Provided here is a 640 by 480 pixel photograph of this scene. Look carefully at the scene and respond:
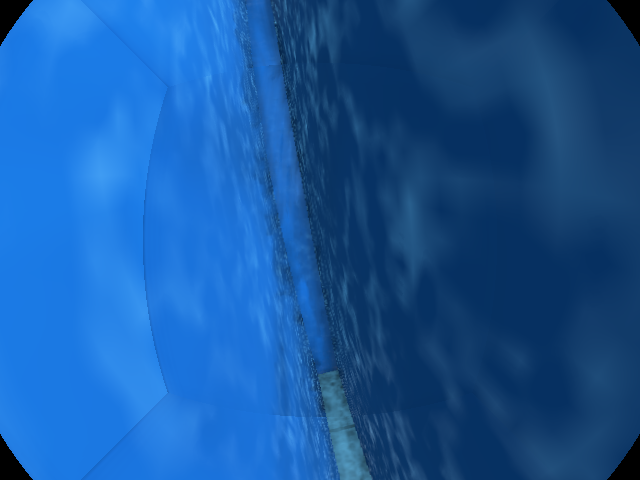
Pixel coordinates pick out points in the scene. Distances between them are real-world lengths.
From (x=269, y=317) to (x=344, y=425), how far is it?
942 millimetres

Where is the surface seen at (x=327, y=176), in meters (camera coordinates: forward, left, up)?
(0.313, -0.011, 0.091)

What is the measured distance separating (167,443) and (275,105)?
3.224ft

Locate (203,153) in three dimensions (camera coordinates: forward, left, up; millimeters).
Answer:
(154, 93, 69)

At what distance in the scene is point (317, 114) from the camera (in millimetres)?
281

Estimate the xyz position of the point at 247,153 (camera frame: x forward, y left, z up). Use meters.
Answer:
(0.375, 0.132, 0.157)

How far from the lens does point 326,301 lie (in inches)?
34.85

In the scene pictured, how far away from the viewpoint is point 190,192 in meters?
0.125

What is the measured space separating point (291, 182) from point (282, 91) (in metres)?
0.396

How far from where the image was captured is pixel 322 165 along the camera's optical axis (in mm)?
334

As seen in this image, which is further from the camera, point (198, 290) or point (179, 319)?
point (198, 290)

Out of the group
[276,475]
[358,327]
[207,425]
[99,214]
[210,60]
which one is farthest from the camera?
[358,327]

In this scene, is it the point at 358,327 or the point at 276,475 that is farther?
the point at 358,327

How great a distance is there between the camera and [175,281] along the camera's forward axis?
9.1 centimetres

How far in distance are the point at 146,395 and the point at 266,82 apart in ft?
3.340

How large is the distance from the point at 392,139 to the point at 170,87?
0.451 ft

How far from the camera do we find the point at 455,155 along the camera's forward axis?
0.064 metres

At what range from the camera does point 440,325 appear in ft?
0.306

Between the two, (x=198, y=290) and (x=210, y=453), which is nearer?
(x=210, y=453)

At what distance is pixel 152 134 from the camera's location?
0.081 metres

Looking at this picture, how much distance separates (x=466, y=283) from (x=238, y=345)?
15.5cm

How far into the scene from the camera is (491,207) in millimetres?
54

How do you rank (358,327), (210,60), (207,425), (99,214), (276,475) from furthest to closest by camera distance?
(358,327) > (210,60) > (276,475) > (207,425) > (99,214)
